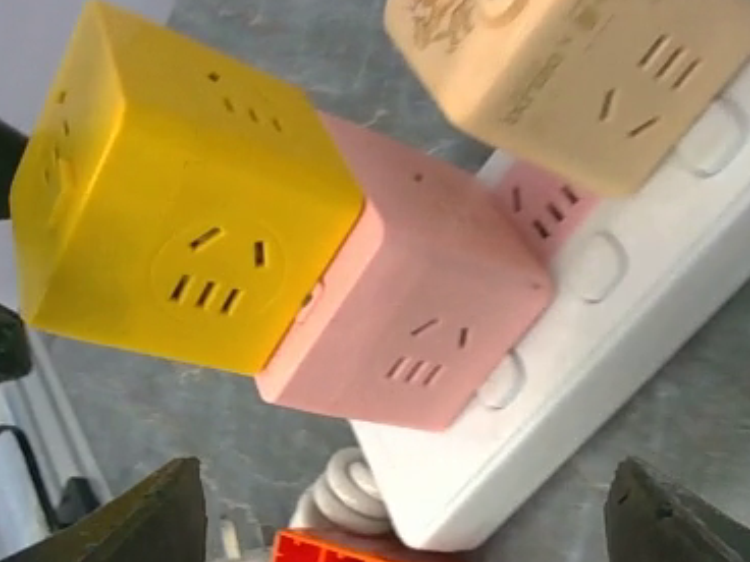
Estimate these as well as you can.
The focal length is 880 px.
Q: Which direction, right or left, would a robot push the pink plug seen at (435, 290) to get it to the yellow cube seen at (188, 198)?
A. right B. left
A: B
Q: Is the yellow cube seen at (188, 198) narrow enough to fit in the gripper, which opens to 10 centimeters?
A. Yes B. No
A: A
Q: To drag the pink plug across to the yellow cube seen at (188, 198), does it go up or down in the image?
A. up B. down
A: A
